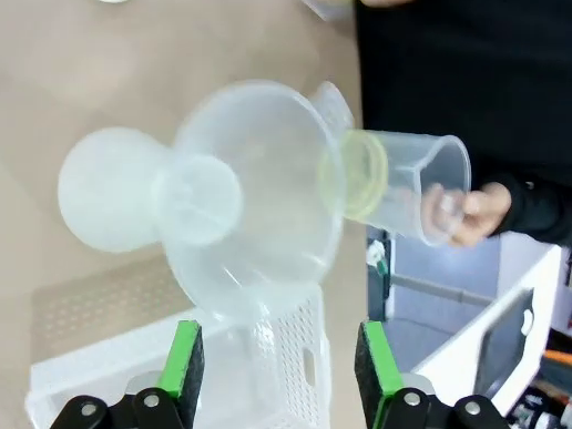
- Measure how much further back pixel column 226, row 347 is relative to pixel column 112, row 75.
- 10.3cm behind.
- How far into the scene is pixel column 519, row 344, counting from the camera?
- Roughly 116.2cm from the viewpoint.
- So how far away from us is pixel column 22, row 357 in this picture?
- Looks like 27.7cm.
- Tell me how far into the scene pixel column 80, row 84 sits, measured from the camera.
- Approximately 29.5cm.
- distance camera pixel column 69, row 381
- It's about 24.6cm away.
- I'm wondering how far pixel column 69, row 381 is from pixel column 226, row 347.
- I'd say 19.5cm.
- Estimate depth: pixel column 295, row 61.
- Approximately 43.5cm.
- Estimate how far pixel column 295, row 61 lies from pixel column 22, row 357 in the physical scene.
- Around 41.3cm.
